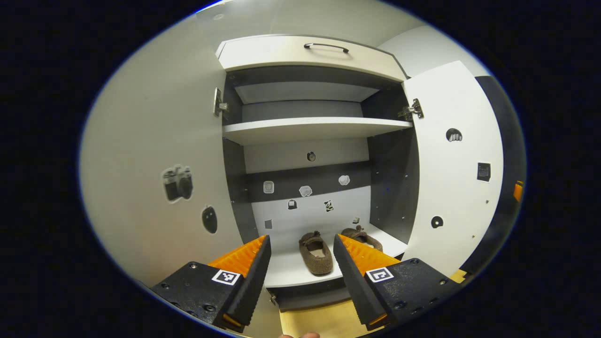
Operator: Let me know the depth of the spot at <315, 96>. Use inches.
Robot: 20.6 in
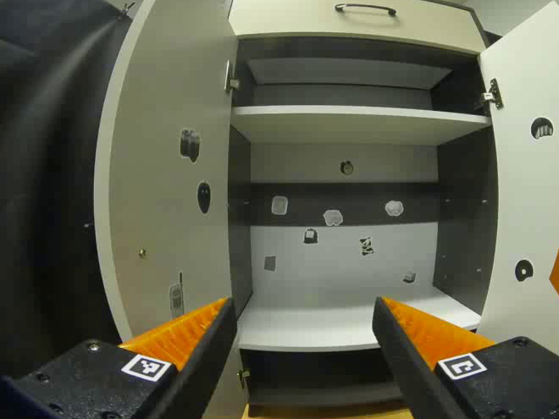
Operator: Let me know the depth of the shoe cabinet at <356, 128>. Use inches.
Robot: 21.1 in
